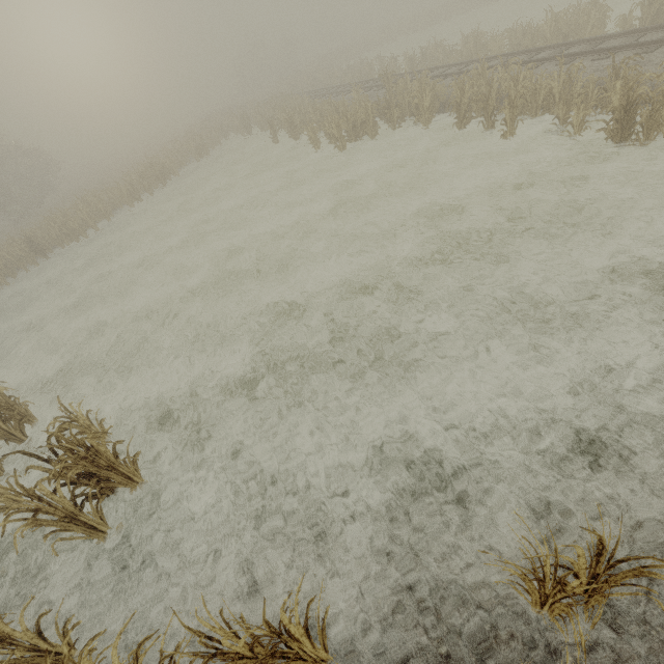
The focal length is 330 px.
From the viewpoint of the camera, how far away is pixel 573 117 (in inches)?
363

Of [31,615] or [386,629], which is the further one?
[31,615]

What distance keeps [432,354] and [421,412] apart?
1.23 meters

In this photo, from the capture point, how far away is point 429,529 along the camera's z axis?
160 inches

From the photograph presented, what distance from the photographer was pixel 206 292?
427 inches

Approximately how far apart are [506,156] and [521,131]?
2.04m

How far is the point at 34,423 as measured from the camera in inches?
329

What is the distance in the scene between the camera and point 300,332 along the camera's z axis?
776 cm

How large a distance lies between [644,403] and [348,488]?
4059mm

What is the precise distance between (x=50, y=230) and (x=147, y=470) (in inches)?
870

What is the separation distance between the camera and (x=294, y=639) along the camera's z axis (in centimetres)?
311

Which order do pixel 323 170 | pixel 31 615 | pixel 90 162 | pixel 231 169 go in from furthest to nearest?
pixel 90 162
pixel 231 169
pixel 323 170
pixel 31 615

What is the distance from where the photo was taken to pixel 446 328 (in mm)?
6363

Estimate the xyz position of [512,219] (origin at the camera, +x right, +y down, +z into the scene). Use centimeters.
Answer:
(445, -278, 821)

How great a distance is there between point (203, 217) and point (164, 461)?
13708 mm

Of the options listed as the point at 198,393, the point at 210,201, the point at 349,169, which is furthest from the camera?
the point at 210,201

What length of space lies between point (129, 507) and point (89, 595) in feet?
3.95

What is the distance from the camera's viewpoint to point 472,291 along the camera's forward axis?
6.86 meters

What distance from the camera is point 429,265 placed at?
799 centimetres

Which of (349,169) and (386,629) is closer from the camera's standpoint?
(386,629)

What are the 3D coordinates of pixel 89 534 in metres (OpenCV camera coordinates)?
(-3.74, 3.13, 5.13)

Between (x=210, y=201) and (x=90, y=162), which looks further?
(x=90, y=162)

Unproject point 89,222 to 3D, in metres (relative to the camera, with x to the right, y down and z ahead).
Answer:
(-15.59, -7.04, 21.36)
